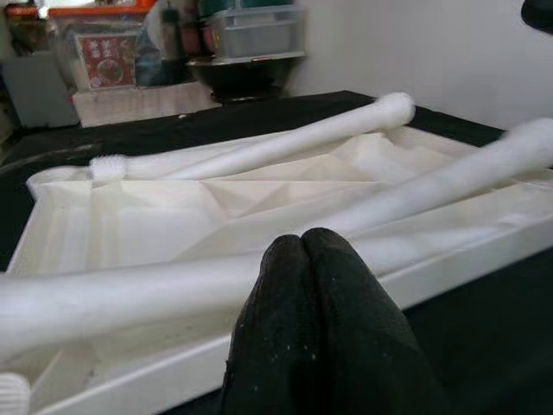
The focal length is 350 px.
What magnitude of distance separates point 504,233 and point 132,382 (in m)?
0.257

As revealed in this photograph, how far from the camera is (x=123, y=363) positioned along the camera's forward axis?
0.180 metres

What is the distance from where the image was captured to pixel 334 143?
48.1 cm

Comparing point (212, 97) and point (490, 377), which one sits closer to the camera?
point (490, 377)

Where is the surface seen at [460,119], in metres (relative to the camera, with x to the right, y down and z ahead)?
(0.330, -0.160, 0.640)

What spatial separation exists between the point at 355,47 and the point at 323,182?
700 millimetres

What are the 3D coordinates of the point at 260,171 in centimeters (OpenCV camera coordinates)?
(-2.4, -4.2, 42.0)

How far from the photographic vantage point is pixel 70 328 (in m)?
0.168

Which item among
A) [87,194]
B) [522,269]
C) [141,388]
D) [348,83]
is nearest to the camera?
[141,388]

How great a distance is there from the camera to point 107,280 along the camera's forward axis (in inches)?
7.07

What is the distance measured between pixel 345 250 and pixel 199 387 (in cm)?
14.3

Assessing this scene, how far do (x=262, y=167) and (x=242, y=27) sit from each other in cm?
81.0

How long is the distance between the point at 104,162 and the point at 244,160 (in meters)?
0.169

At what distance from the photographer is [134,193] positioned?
385mm

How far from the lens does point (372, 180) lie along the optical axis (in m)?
0.397

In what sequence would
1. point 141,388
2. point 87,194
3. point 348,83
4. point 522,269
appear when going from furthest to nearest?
point 348,83 > point 87,194 > point 522,269 > point 141,388

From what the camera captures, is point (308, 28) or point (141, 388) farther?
point (308, 28)

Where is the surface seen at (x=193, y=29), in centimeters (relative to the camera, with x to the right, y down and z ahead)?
(-33.7, -69.4, 136.7)

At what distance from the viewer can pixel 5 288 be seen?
0.545 ft

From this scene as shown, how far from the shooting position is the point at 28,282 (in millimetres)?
171

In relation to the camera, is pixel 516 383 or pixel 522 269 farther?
pixel 522 269

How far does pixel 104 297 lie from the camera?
175 millimetres

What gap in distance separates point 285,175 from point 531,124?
250 millimetres
